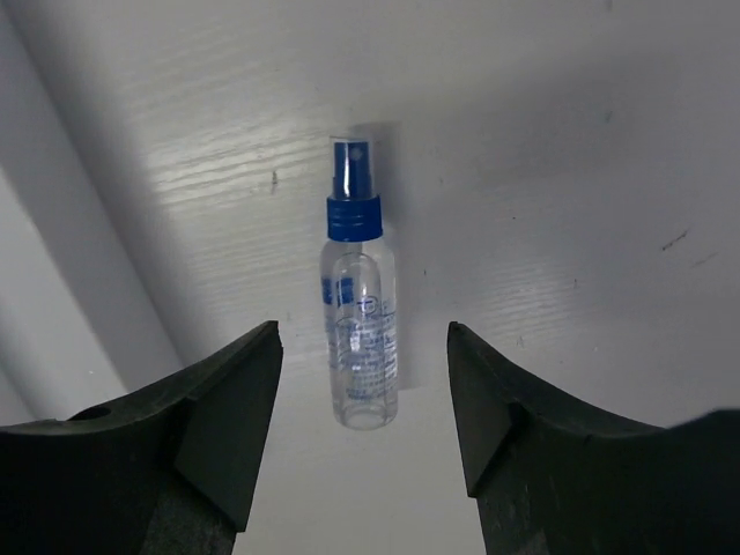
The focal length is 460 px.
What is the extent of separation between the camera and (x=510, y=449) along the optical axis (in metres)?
0.08

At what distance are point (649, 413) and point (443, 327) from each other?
0.12 metres

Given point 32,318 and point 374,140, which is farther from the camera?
point 32,318

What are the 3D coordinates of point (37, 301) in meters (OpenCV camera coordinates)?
(-0.170, 0.013, 0.222)

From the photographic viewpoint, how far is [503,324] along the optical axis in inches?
8.51

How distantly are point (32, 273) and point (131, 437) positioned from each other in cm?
20.6

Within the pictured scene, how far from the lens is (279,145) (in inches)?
7.51

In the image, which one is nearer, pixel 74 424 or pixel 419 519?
pixel 74 424

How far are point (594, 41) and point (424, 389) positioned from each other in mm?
170

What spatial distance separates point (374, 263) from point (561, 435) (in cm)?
13.3

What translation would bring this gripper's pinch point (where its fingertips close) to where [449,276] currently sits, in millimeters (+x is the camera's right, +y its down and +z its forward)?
(37, -18, 59)

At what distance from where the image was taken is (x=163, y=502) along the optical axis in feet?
0.23

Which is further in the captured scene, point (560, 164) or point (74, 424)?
point (560, 164)

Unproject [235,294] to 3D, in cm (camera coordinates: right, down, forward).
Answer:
(-7.0, 1.0, 21.8)

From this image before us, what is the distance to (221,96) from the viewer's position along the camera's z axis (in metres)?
0.18

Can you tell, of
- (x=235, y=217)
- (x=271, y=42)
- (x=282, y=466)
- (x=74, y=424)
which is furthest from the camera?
(x=282, y=466)

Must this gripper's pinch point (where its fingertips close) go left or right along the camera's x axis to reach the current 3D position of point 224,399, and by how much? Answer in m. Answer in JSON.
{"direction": "left", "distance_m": 0.027}

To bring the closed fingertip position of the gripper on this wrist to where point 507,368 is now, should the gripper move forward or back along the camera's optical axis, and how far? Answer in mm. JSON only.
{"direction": "back", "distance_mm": 48}

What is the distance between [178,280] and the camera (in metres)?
0.22

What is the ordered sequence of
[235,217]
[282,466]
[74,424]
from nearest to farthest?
1. [74,424]
2. [235,217]
3. [282,466]

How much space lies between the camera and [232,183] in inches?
7.79

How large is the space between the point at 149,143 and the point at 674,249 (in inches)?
9.18

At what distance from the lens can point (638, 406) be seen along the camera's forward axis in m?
0.23

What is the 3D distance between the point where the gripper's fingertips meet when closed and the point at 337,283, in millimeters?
43

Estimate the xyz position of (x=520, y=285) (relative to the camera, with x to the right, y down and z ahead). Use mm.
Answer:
(64, 5, 208)

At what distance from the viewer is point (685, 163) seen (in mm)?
185

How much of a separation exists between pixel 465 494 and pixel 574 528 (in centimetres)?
22.2
